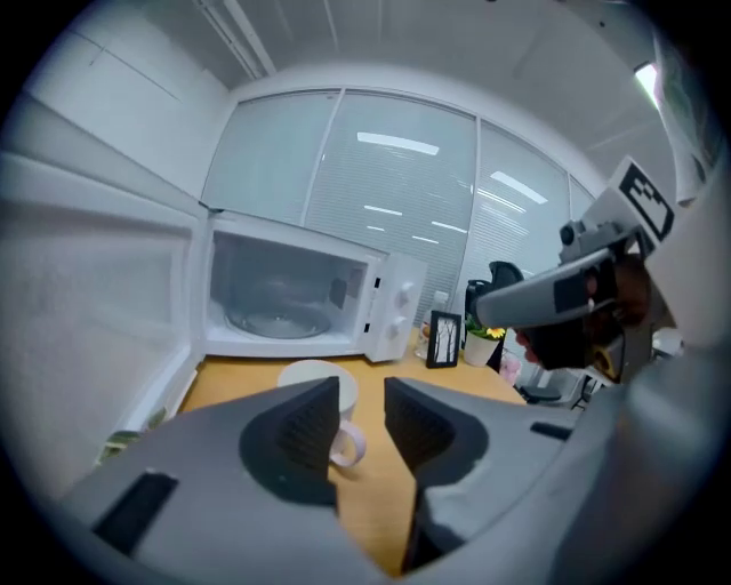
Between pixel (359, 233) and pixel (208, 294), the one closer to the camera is pixel (208, 294).
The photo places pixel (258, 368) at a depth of 26.8 cm.
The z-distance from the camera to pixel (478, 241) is 100.9 cm.
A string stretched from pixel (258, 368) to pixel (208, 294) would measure 15.5 cm.
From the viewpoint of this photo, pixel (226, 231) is 21.1 cm away.
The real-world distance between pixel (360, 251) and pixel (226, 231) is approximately 23.2 cm.
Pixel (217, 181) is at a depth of 105.4 cm.
